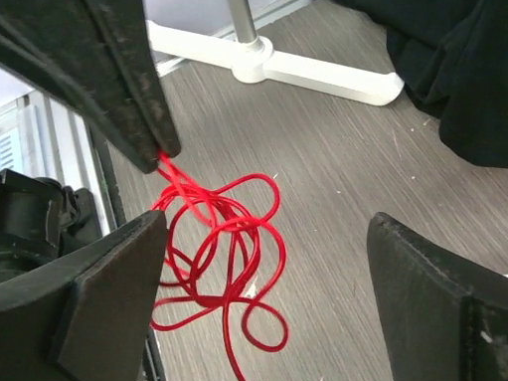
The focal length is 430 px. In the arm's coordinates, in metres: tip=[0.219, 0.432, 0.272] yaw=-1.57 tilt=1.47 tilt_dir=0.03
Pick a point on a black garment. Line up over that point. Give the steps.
Black garment: pixel (504, 63)
Going straight down, the gripper lands at: (332, 356)
Error right in the image ~ 0.124 m
Error up in the image ~ 0.115 m
Image right, in the arm's axes = (cos(yaw), sin(yaw)) = (cos(-1.57), sin(-1.57)) = (0.001, -1.000)
Image up, in the arm's axes = (-sin(yaw), cos(yaw)) = (1.000, 0.001)
Move = error right * image right + error up * image up = 0.124 * (0.001, -1.000) + 0.115 * (1.000, 0.001) = (0.115, -0.124) m
Target = tip + move = (0.219, 0.432) + (0.115, -0.124) = (0.334, 0.308) m
Distance to move = sqrt(0.115**2 + (-0.124)**2) = 0.169 m
Lined up already (within 0.02 m)? 0.169 >= 0.02, so no
